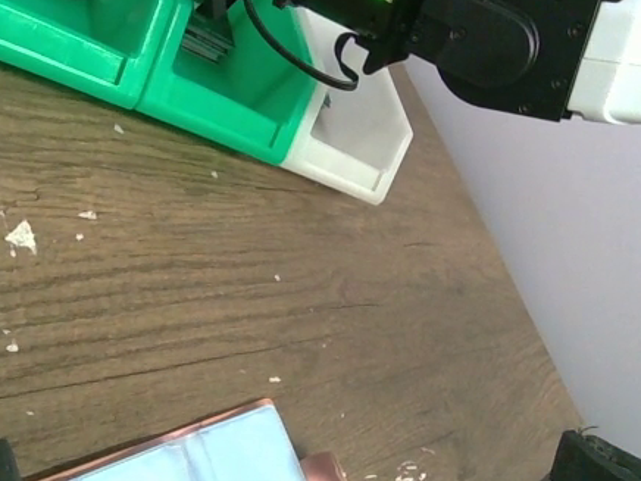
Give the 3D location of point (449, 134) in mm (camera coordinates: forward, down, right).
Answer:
(859, -154, 186)

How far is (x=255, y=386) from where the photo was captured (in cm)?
34.1

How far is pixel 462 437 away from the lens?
0.480m

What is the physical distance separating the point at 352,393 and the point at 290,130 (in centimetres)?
19.1

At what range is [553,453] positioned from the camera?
592 mm

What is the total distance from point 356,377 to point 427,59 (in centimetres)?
23.0

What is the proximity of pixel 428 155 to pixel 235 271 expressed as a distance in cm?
42.7

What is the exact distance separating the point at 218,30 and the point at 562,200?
1.663ft

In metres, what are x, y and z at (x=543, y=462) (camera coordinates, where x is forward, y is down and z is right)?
(0.566, 0.217, 0.217)

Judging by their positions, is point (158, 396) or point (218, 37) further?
point (218, 37)

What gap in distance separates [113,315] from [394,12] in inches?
8.16

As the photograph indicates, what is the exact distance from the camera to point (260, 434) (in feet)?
1.013

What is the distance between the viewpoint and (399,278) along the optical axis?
0.532m

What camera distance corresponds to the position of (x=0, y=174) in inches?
11.13

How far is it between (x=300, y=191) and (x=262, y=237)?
80 millimetres

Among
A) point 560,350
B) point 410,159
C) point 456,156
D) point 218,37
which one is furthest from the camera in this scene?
point 456,156

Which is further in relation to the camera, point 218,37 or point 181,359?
point 218,37

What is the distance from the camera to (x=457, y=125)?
2.795ft

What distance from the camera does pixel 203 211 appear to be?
382 mm

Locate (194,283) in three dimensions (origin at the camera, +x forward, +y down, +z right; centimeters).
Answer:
(34.5, 2.6, -7.6)

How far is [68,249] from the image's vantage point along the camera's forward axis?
0.291m

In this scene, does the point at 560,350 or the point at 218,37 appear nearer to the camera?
the point at 218,37

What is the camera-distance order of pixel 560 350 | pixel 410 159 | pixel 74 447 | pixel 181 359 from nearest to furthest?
pixel 74 447, pixel 181 359, pixel 410 159, pixel 560 350
